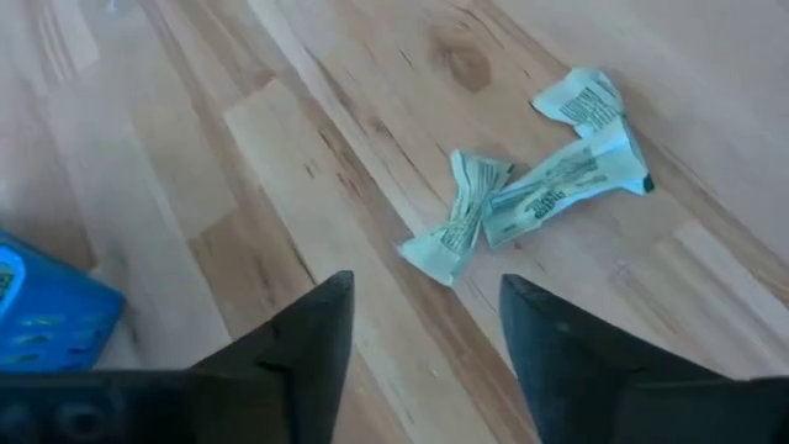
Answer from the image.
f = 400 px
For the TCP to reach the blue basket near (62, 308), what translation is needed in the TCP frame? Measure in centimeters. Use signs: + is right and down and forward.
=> (-13.5, +2.4, +3.1)
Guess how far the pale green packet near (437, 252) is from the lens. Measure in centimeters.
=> 16.0
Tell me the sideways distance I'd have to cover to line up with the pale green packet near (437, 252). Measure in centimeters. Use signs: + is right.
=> +0.6
